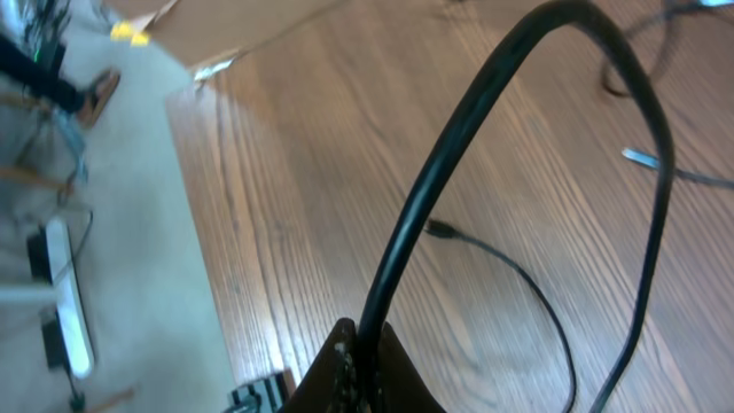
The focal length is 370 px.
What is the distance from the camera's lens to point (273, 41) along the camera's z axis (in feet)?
1.641

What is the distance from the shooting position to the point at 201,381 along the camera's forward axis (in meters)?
1.273

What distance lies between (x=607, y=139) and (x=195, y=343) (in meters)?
1.372

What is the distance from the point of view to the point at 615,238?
367 mm

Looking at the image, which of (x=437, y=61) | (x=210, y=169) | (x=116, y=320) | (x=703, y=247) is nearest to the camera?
(x=703, y=247)

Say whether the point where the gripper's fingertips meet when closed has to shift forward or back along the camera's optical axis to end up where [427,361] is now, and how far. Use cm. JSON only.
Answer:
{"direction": "forward", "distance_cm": 28.7}

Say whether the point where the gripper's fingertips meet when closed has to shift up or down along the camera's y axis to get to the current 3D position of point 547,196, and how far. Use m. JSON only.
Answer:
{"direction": "up", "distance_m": 0.045}

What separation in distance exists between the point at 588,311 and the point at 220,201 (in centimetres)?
43.0

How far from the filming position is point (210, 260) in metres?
0.458

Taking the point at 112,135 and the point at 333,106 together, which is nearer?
the point at 333,106

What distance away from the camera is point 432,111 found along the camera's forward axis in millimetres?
433

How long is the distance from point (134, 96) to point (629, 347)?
1.872 m

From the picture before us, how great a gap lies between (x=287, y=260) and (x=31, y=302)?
1.637 meters

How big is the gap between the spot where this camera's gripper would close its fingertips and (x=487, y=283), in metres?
0.318

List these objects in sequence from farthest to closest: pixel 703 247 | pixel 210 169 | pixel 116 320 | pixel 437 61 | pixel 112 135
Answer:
pixel 112 135 > pixel 116 320 > pixel 210 169 > pixel 437 61 > pixel 703 247

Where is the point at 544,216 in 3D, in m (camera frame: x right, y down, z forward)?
(0.183, 0.009, 0.385)

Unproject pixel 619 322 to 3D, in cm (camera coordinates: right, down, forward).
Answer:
(24.0, 11.0, 35.2)

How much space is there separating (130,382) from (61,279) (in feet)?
1.673

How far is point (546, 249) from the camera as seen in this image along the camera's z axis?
37.8 centimetres

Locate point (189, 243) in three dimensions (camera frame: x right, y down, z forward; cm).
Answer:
(-66.3, 13.6, 138.2)

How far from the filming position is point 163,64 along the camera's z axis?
5.249ft

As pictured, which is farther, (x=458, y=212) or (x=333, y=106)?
(x=333, y=106)

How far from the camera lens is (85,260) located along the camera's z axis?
148.0cm

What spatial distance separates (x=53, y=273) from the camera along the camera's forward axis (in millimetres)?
1465

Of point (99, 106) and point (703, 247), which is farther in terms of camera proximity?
point (99, 106)

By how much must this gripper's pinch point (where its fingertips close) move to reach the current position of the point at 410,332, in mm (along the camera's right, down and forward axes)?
(45, 97, 296)

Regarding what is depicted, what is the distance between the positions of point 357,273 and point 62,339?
157.6 centimetres
